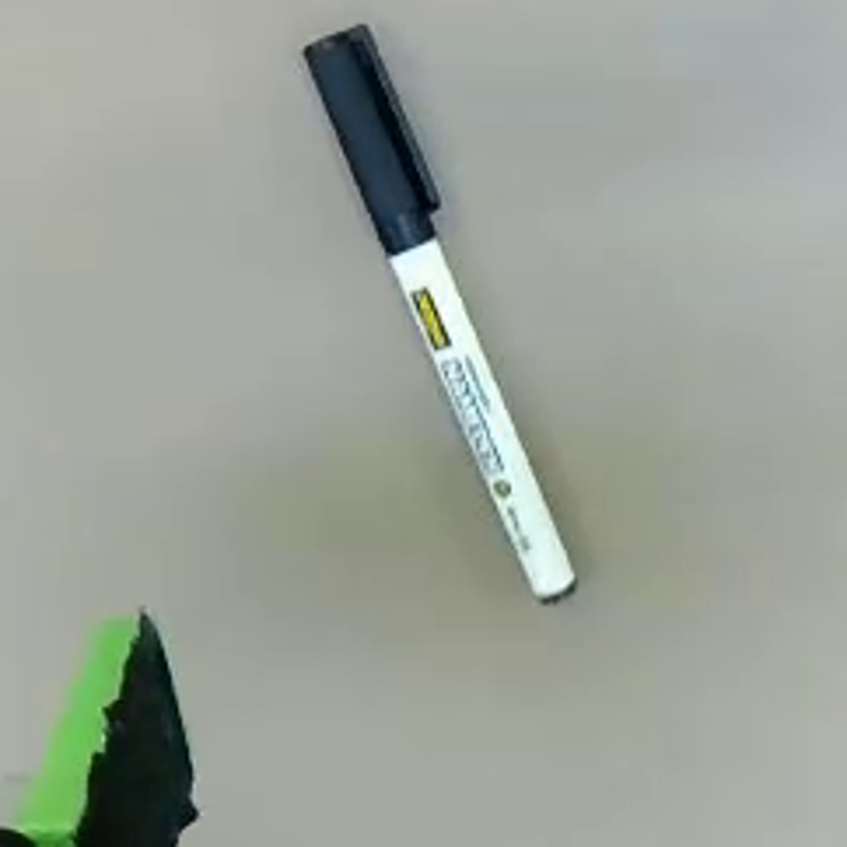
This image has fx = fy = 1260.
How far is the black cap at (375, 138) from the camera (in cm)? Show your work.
Real size ≈ 5.1 cm
Opposite edges: (333, 37), (420, 244)
Size in the image = √((420 − 333)² + (244 − 37)²) = 225 px
Distance from the camera = focal length × real size ÷ size in the image = 1260 × 5.1 ÷ 225 = 28.6 cm
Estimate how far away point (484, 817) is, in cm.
30.8
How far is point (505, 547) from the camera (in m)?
0.30
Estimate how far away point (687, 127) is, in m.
0.29
